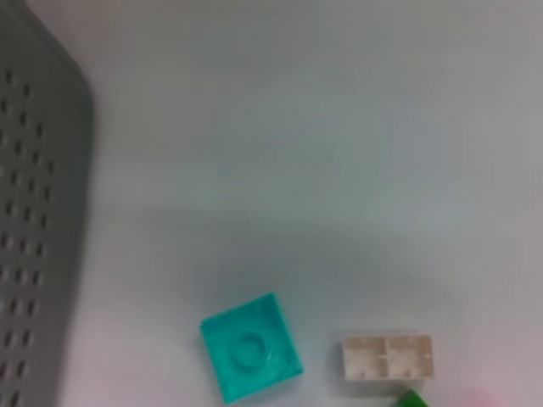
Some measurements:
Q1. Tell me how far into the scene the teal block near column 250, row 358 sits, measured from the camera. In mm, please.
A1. approx. 195 mm

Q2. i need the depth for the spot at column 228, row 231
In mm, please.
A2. approx. 214 mm

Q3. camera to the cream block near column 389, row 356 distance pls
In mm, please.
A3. approx. 186 mm

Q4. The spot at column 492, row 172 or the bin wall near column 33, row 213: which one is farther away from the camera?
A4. the spot at column 492, row 172

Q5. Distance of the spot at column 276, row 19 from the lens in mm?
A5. approx. 230 mm

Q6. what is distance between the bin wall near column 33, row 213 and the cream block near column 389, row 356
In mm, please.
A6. approx. 134 mm

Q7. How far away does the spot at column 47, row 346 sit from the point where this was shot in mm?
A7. approx. 189 mm

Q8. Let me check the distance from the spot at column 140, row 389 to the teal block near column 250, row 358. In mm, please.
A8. approx. 48 mm

